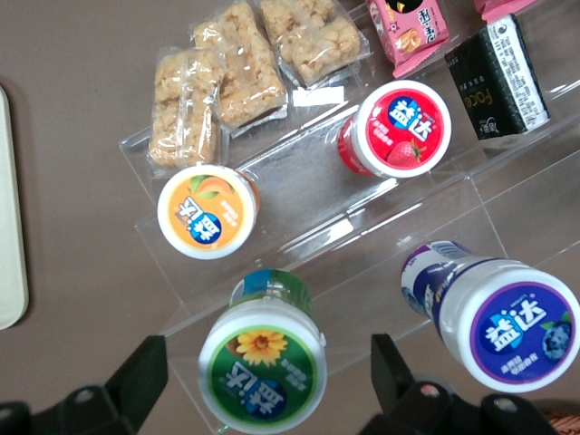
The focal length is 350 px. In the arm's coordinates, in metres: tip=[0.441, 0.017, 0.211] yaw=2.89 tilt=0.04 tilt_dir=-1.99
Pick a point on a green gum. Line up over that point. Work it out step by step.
Green gum: at (263, 362)
Where the gripper would land: (272, 337)
Gap right in the picture ≈ -0.003 m
Gap up in the picture ≈ -0.004 m
Picture right, in the arm's axes = (cos(yaw), sin(yaw)) = (cos(2.89), sin(2.89)) = (-0.969, 0.249)
Picture up, in the arm's axes = (-sin(yaw), cos(yaw)) = (-0.249, -0.969)
Move = gap right × picture right + gap up × picture up = -0.003 × (-0.969, 0.249) + (-0.004) × (-0.249, -0.969) = (0.004, 0.003) m
Target = tip + move = (0.441, 0.017) + (0.004, 0.003) = (0.445, 0.020) m
Length of the move = √(0.004² + 0.003²) = 0.005 m
Lined up before moving (within 0.02 m)? 0.005 < 0.02, so yes
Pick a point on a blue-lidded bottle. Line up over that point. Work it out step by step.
Blue-lidded bottle: at (503, 313)
Where the gripper would land: (272, 337)
Gap right in the picture ≈ 0.096 m
Gap up in the picture ≈ 0.013 m
Picture right, in the arm's axes = (cos(yaw), sin(yaw)) = (cos(2.89), sin(2.89)) = (-0.969, 0.249)
Picture up, in the arm's axes = (-sin(yaw), cos(yaw)) = (-0.249, -0.969)
Move = gap right × picture right + gap up × picture up = 0.096 × (-0.969, 0.249) + 0.013 × (-0.249, -0.969) = (-0.096, 0.011) m
Target = tip + move = (0.441, 0.017) + (-0.096, 0.011) = (0.345, 0.028) m
Length of the move = √((-0.096)² + 0.011²) = 0.097 m
Lined up before moving (within 0.02 m)? 0.097 ≥ 0.02, so no
